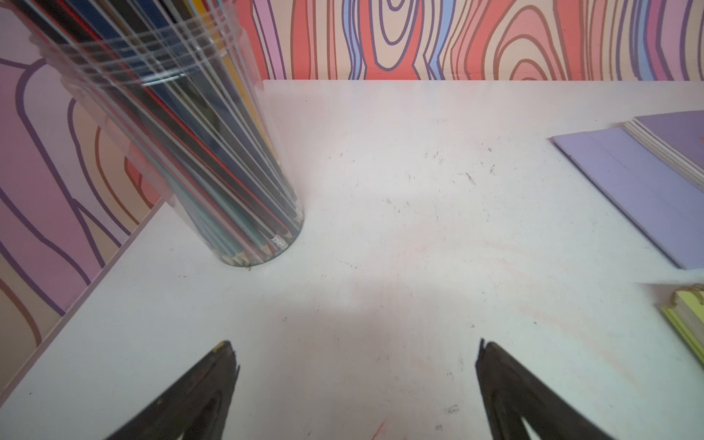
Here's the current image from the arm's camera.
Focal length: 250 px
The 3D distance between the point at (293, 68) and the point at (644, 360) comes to 0.49m.
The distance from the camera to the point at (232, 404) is 0.14m.
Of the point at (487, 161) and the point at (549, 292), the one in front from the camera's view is the point at (549, 292).
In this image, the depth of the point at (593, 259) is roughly 0.18m.
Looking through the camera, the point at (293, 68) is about 0.41m away.
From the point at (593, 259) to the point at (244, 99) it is 0.26m.
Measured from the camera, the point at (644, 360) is 0.14m away.
